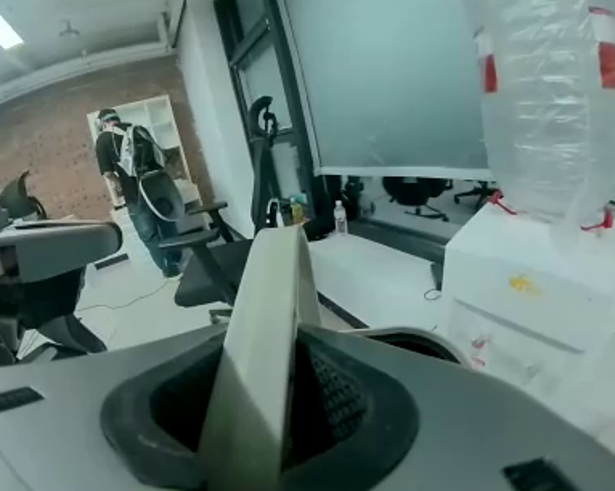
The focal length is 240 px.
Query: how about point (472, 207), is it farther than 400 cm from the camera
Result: No.
